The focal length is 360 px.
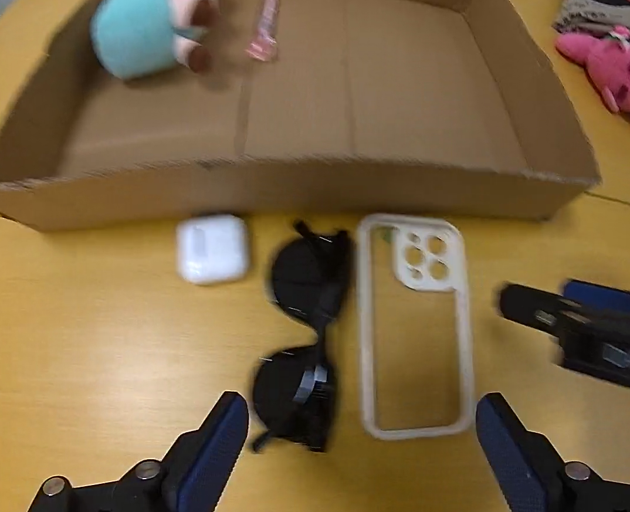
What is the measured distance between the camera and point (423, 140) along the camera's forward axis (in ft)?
0.892

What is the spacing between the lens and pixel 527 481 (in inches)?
2.44

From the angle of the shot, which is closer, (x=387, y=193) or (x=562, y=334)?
(x=562, y=334)

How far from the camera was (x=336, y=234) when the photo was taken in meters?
0.229

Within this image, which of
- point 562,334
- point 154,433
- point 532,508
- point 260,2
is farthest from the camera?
point 260,2

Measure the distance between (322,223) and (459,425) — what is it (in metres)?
0.160

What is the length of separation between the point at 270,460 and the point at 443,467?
0.355 feet

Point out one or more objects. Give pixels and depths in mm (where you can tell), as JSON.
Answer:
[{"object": "white earbud case", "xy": [213, 248], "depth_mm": 213}, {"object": "teal-and-pink plush", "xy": [151, 15]}, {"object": "pink plush", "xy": [623, 71], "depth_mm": 310}, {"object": "clear phone case", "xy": [415, 329]}, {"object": "shallow cardboard box", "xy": [274, 191], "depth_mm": 205}]

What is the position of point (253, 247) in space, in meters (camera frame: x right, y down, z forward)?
(-0.040, -0.006, 0.230)

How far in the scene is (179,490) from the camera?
6.6 centimetres

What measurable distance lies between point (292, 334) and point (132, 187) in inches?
4.97

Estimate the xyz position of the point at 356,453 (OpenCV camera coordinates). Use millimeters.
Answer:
(22, 115, 189)

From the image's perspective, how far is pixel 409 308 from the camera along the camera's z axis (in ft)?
0.739

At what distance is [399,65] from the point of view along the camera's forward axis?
1.000 ft

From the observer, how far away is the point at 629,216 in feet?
0.955

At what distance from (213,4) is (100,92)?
0.395 ft

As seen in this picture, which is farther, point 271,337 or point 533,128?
point 533,128

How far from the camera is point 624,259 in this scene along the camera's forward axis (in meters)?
0.267
